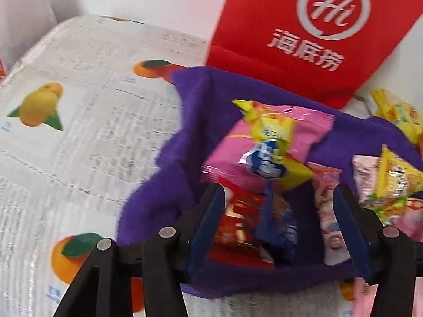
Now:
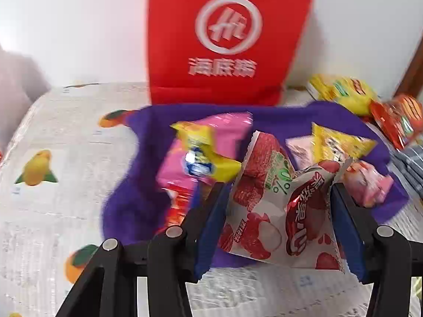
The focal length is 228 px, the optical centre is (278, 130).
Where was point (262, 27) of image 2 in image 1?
[366, 22]
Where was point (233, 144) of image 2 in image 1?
[308, 148]
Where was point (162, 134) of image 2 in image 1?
[216, 109]
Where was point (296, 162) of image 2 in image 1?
[355, 181]
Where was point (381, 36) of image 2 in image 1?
out of view
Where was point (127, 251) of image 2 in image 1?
on the gripper
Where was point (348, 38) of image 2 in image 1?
[417, 63]
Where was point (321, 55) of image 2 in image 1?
[388, 71]
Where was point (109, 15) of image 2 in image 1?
out of view
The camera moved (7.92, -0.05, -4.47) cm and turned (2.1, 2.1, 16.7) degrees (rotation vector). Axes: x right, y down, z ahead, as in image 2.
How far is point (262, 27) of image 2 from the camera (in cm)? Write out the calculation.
In image 1: (366, 22)
Lens distortion: too large to triangulate
Depth ≈ 29.1 cm
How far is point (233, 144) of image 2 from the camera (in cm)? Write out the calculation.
In image 1: (308, 148)
Lens distortion: small
Without the rotation = (308, 148) rotated by (-2.1, -2.1, -16.7) degrees = (305, 148)
Shift in x = 305 - 233 = 72 px
Pixels from centre = 305 - 278 = 27 px
Depth = (focal length * move right - pixels from centre * move ahead) / shift = (228 * 7.92 - 27 * (-4.47)) / 72 = (1805.76 - (-120.69)) / 72 = 1926.45 / 72 = 26.8 cm
